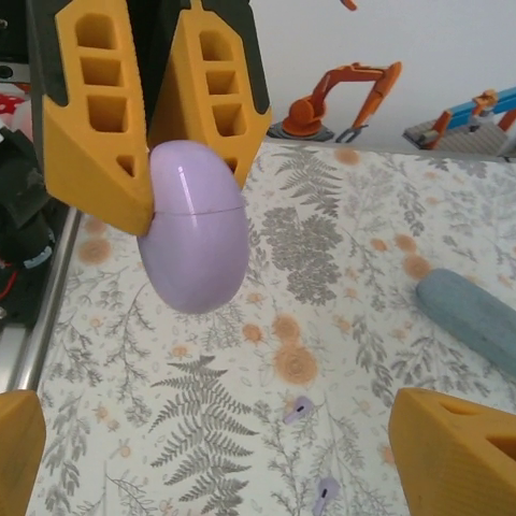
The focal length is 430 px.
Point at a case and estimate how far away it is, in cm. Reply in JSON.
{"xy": [194, 230], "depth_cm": 10.4}
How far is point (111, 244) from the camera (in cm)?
51.9
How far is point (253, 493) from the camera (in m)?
0.369
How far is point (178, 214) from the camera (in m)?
0.105
